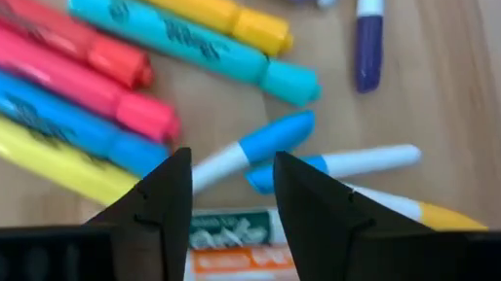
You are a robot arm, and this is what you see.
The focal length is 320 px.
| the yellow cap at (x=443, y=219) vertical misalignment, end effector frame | Down: 5.7 centimeters. |
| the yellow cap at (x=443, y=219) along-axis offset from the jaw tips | 4.0 centimeters. |
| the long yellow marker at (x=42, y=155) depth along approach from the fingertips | 2.7 centimeters. |
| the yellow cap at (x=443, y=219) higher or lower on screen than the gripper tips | Lower. |
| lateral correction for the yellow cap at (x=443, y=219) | Right: 11.5 centimeters. |
